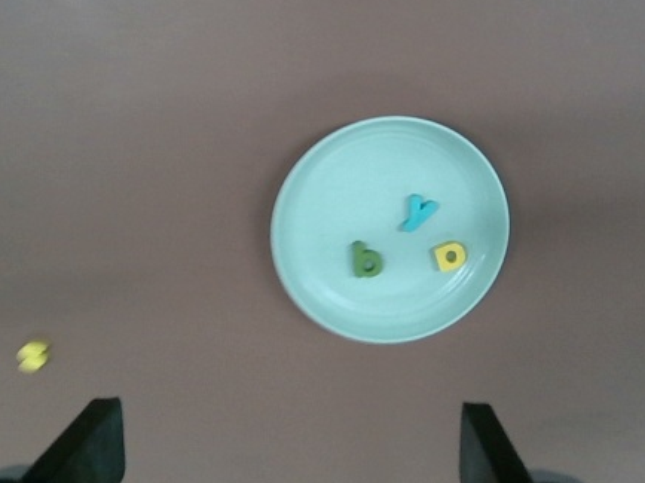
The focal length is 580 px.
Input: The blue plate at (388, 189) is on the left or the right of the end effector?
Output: right
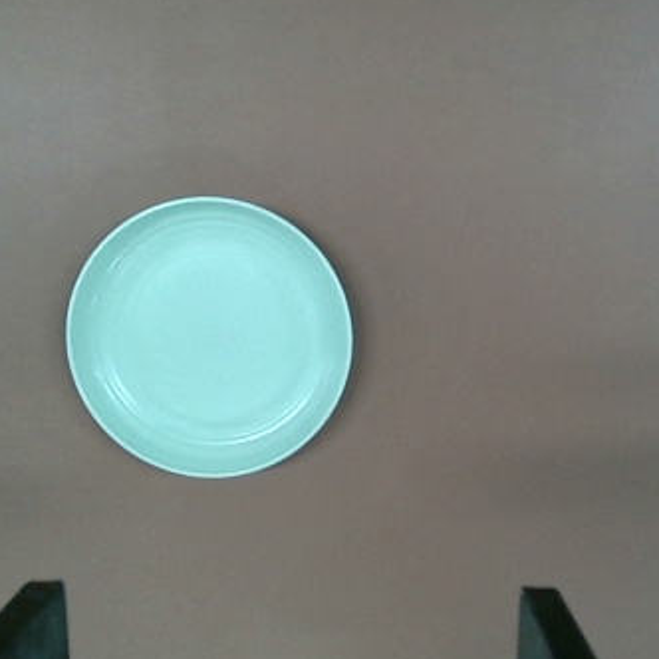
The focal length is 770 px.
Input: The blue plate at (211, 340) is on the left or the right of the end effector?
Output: left
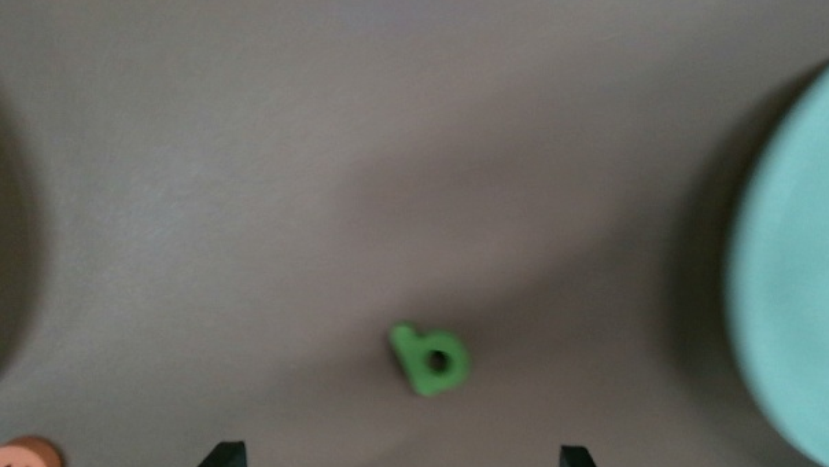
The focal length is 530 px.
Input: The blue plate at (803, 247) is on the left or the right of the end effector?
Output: right
